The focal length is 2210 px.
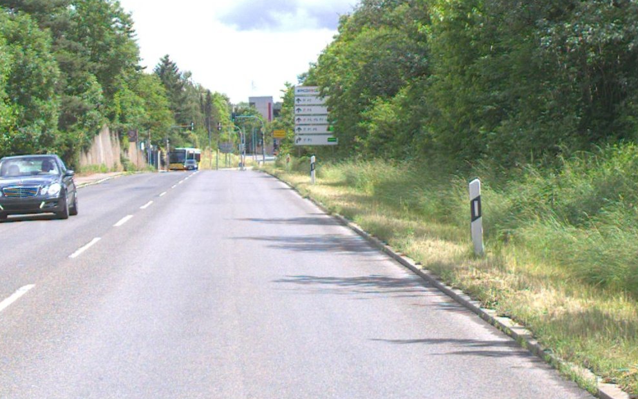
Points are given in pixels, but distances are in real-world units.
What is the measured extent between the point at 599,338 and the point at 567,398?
7.01 feet

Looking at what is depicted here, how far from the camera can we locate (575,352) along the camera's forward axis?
50.4 feet

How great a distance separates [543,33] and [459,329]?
3078 cm

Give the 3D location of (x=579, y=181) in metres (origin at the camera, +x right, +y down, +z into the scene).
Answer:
(4.56, -0.31, 38.83)

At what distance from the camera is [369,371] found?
15.3 m

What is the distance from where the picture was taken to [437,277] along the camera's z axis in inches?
1015

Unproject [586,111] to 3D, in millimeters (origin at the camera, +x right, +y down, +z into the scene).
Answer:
(5832, -1894, 48254)

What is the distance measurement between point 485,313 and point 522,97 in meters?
28.8

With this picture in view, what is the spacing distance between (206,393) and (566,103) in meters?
35.5

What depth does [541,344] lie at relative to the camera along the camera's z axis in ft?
54.5

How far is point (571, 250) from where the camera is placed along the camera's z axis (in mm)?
27988

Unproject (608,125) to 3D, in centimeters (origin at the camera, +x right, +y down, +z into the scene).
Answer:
(632, -160, 4827)

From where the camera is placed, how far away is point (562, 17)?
42564mm

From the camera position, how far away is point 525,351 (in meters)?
16.5

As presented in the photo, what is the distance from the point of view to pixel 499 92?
52.9 meters

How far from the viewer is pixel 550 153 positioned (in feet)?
156

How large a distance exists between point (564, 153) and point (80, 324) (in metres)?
29.8
